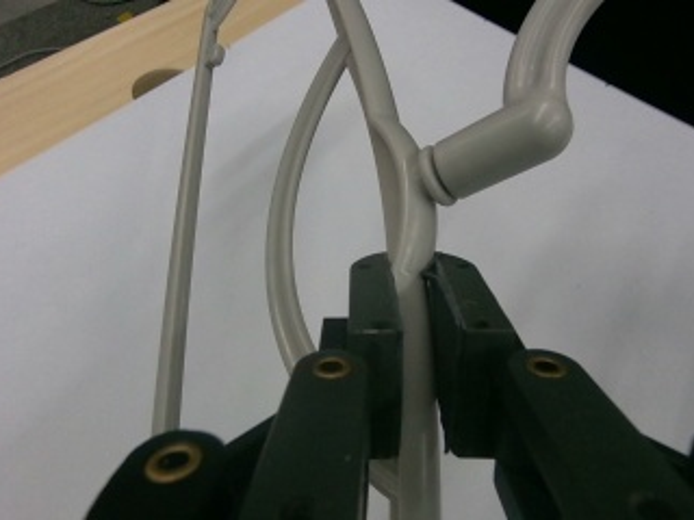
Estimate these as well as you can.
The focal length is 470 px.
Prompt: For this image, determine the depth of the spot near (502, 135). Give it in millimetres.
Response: 82 mm

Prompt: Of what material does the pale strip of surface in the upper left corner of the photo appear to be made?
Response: It appears to be made of light-coloured wood.

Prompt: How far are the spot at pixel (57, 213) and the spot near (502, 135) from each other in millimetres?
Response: 260 mm

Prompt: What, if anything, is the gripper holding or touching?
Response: The gripper is holding a slender grey rod-like part of a smooth, curved object between its jaws.

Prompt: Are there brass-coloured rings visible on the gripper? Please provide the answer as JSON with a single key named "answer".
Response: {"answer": "yes"}

